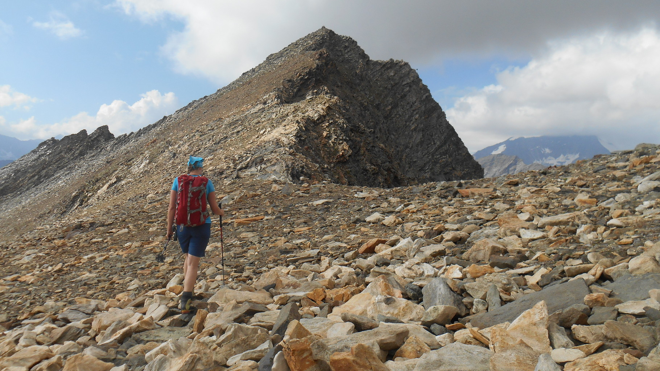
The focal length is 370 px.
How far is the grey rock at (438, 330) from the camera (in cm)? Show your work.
Edge pixels: (430, 325), (449, 332)
True size ≈ 18.2 cm
Size in the image = √((449 - 430)² + (332 - 325)²) = 20 px
Depth = focal length × true size / size in the image = 370 × 18.2 / 20 = 336.7 cm
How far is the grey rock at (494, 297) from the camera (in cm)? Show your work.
Edge pixels: (490, 285), (495, 309)
True size ≈ 24.7 cm
Size in the image = √((495 - 490)² + (309 - 285)²) = 25 px
Depth = focal length × true size / size in the image = 370 × 24.7 / 25 = 365.6 cm
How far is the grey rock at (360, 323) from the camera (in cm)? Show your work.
Edge pixels: (340, 316), (378, 325)
True size ≈ 34.2 cm
Size in the image = √((378 - 340)² + (325 - 316)²) = 39 px
Depth = focal length × true size / size in the image = 370 × 34.2 / 39 = 324.5 cm
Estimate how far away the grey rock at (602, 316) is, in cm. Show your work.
Edge pixels: (589, 316), (617, 316)
True size ≈ 21.9 cm
Size in the image = 617 - 589 = 28 px
Depth = focal length × true size / size in the image = 370 × 21.9 / 28 = 289.4 cm
